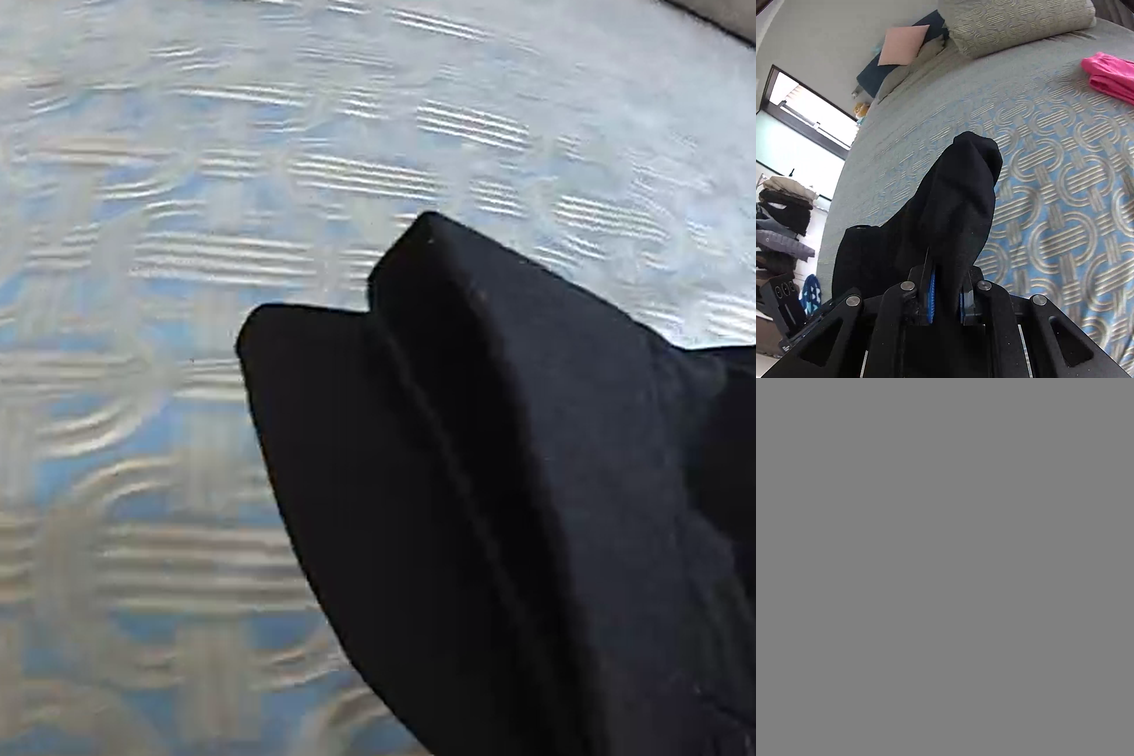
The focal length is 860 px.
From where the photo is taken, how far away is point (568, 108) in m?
0.48

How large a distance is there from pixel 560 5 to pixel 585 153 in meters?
0.25

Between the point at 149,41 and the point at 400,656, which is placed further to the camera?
the point at 149,41

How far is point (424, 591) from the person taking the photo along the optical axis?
0.414 feet

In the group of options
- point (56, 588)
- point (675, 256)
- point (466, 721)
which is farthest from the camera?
point (675, 256)

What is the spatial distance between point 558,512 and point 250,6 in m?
0.44

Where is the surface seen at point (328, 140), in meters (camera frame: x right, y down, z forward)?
(-0.027, -0.108, 0.385)

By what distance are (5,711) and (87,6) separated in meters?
0.39

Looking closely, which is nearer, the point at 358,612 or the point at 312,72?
the point at 358,612

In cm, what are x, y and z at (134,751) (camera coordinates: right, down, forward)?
(-6.1, 8.1, 18.3)

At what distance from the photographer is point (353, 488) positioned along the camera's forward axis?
0.14 metres

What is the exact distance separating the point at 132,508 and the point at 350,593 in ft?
0.39

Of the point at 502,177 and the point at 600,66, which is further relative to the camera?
the point at 600,66

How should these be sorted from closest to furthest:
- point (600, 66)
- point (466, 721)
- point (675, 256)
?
point (466, 721)
point (675, 256)
point (600, 66)

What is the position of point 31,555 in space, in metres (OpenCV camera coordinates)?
(-0.094, 0.041, 0.213)

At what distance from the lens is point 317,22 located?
1.555ft

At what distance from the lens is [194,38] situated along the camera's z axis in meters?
0.43

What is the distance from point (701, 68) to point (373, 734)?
58.4cm

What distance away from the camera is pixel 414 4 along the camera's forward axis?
0.53 m

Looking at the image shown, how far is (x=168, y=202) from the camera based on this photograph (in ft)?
1.07

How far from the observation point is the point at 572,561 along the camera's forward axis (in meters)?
0.11

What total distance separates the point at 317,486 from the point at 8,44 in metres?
0.38

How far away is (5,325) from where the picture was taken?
0.878 feet
